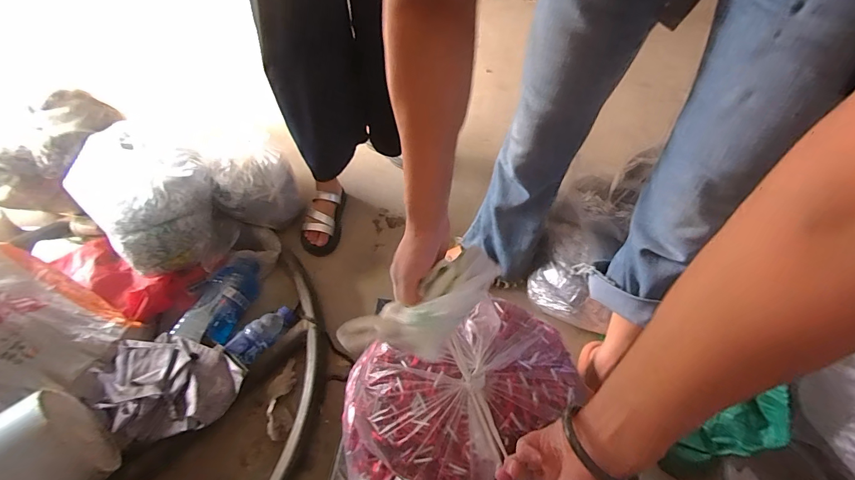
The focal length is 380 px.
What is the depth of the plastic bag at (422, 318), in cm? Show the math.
Edge pixels: (353, 357), (496, 265)
True size: about 19.3 cm
Size in pixels = sqrt((496 - 353)^2 + (357 - 265)^2) = 170 px
Depth = focal length * true size / size in pixels = 380 * 19.3 / 170 = 43.1 cm
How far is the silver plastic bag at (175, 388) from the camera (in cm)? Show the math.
Edge pixels: (91, 375), (244, 375)
True size: about 29.8 cm
Size in pixels = 244 - 91 = 153 px
Depth = focal length * true size / size in pixels = 380 * 29.8 / 153 = 74.0 cm
